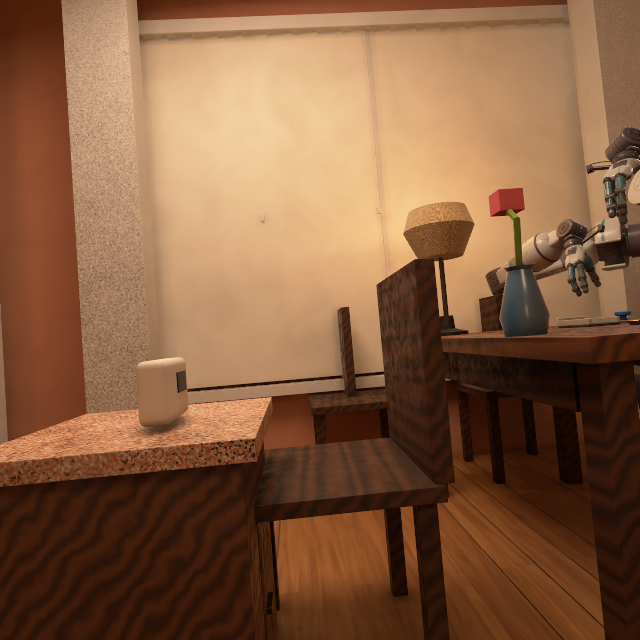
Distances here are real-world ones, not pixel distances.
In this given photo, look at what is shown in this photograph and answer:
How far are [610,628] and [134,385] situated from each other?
6.511ft

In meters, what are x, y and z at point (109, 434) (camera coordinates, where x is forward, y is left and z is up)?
(0.877, 0.423, -0.230)

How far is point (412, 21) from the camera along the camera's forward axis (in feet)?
8.550

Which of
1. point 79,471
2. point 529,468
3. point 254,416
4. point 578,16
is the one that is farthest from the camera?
point 578,16

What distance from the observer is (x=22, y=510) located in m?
0.737

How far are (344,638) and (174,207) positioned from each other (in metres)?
2.218

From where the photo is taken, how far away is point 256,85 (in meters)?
2.580

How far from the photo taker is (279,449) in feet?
4.358

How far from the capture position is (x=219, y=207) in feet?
8.319

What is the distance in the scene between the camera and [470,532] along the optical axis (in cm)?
164.7

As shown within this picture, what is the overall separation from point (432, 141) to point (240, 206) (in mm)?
1214

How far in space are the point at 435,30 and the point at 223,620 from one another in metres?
3.096

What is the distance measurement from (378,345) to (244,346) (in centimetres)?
77.7

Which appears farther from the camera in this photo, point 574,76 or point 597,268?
point 574,76

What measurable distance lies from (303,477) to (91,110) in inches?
84.44

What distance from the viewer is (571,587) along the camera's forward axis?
1.262 m

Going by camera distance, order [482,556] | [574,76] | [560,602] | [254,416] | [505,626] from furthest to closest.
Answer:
[574,76]
[482,556]
[560,602]
[505,626]
[254,416]

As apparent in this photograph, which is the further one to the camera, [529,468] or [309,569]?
[529,468]

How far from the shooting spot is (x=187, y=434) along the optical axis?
0.811m

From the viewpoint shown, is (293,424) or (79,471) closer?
(79,471)

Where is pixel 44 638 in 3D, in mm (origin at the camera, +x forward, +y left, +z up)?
(730, 460, -532)

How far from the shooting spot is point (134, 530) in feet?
2.447

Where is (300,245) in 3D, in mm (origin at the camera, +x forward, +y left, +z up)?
(2553, 114, 435)
